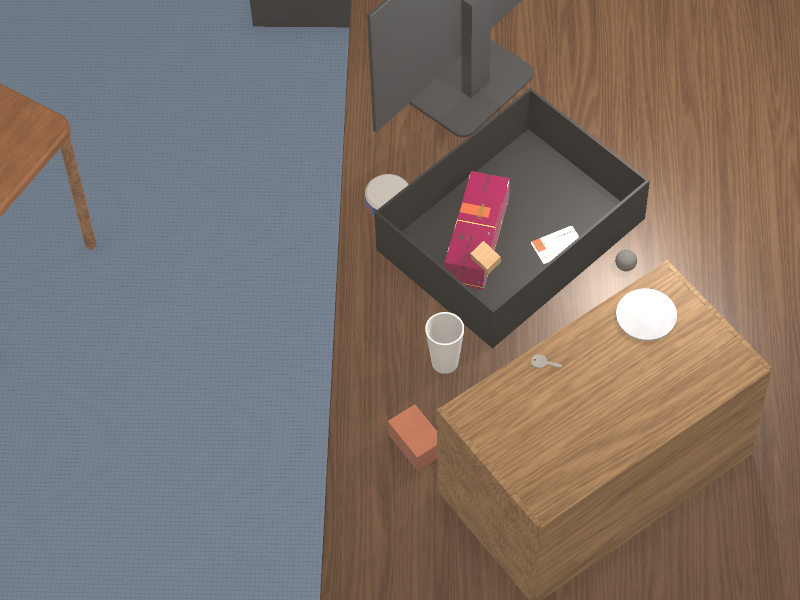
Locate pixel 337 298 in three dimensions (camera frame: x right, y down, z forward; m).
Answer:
(-0.113, -0.003, 3.967)

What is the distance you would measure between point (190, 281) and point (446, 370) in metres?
1.392

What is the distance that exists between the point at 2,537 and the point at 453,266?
1.405 m

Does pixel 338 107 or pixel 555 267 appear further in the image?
pixel 338 107

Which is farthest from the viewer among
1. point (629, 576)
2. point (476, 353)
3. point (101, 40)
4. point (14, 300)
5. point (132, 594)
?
point (101, 40)

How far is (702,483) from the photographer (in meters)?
3.724

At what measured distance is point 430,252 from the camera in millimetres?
4014

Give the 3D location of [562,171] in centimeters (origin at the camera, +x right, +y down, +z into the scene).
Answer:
(30.5, -24.1, 410.6)

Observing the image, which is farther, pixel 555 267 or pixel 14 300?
pixel 14 300

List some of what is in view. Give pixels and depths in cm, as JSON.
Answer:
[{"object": "block", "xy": [414, 436], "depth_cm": 375.3}, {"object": "coaster", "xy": [646, 314], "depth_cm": 359.8}]

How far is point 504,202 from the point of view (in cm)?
401.2

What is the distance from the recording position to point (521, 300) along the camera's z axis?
386.0 cm

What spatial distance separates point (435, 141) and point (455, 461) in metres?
0.809

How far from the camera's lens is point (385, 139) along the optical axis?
415.9 centimetres

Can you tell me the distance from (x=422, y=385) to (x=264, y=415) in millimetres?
1119

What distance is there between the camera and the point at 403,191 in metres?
3.945

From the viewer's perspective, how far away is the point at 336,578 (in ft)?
12.025

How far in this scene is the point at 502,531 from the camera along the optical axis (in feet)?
11.680
